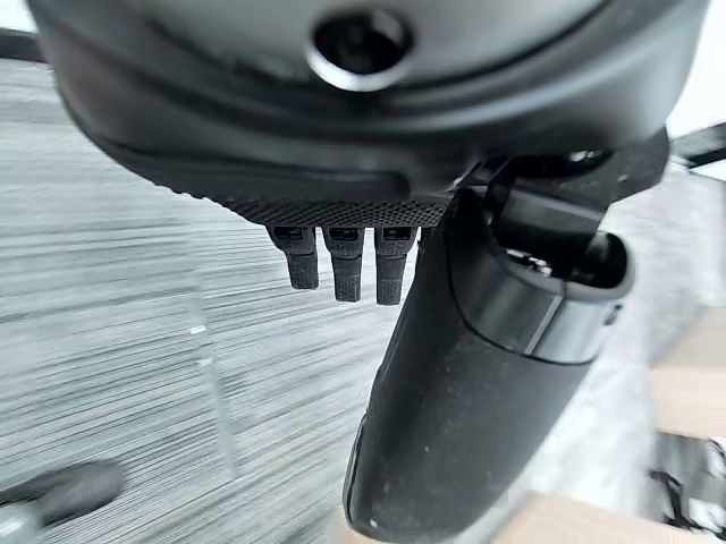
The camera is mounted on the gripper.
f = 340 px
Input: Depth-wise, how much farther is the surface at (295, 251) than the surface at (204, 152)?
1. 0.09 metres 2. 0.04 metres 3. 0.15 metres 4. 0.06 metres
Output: 1. 0.09 metres
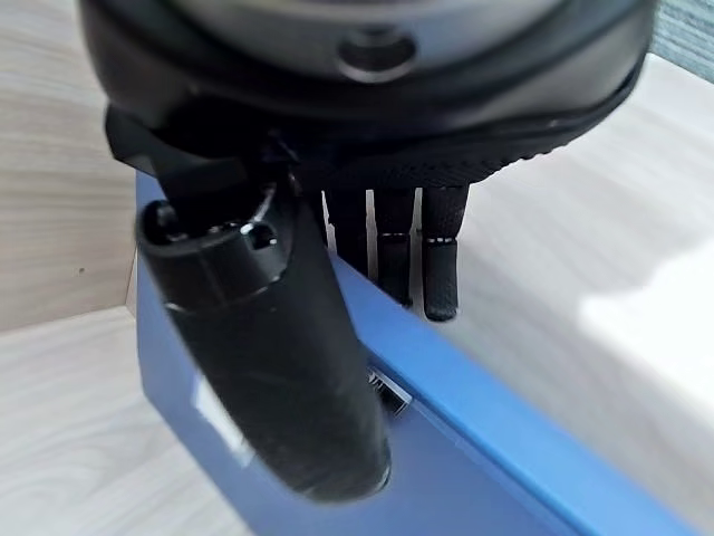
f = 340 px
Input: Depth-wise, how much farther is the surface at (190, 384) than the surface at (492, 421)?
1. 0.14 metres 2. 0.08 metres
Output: 1. 0.14 metres
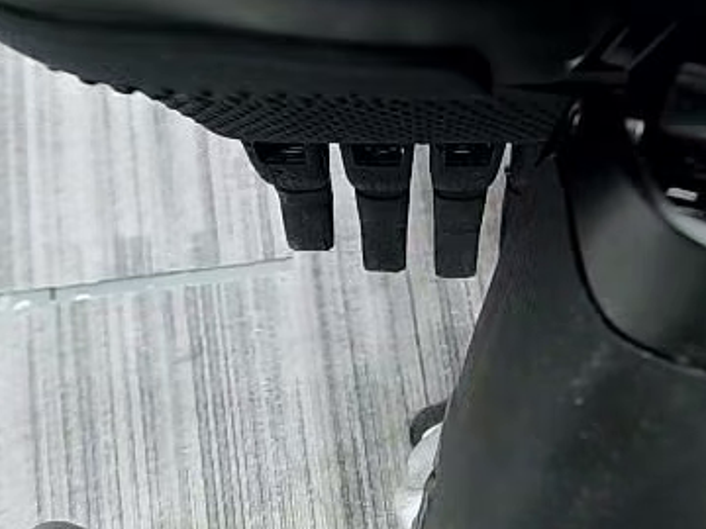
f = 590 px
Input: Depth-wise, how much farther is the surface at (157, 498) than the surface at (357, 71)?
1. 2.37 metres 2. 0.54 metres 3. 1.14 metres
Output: 2. 0.54 metres
